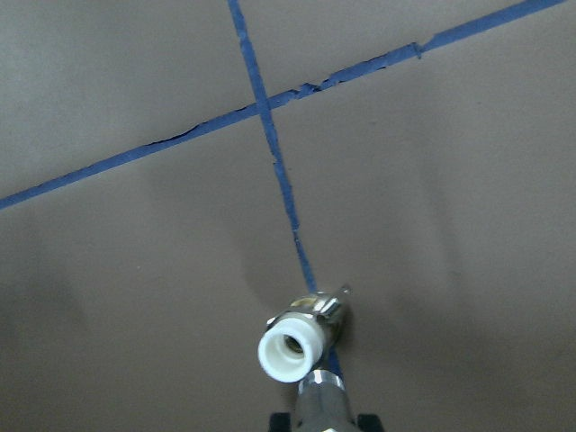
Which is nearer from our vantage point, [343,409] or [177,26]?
[343,409]

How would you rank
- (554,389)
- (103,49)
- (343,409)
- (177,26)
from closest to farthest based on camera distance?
(343,409) < (554,389) < (177,26) < (103,49)

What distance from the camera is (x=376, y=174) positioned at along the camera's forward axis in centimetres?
31.6

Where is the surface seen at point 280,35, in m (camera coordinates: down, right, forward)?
(-0.144, -0.007, 0.335)

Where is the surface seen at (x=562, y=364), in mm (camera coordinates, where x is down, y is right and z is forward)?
(103, 187, 284)

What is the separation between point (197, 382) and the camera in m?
0.367

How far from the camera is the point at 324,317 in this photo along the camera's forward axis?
0.262 metres

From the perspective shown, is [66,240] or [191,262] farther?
[66,240]

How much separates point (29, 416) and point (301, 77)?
43.1 centimetres

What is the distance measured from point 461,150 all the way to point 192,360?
281 millimetres

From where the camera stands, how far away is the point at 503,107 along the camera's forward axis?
0.289 metres

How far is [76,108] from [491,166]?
366mm

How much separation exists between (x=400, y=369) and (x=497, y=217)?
0.133 metres

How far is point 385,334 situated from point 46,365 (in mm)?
338

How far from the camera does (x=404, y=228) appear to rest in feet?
1.021

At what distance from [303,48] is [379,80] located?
0.066 meters

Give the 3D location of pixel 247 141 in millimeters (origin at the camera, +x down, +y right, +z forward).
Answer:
(-61, -34, 346)

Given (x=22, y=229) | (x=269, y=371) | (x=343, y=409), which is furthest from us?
(x=22, y=229)

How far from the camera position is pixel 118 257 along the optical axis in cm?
38.7

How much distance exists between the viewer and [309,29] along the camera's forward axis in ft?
1.075

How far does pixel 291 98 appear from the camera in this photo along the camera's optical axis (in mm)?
334

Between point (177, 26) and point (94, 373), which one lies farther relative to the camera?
point (94, 373)

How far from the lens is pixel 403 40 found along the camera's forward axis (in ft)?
1.008
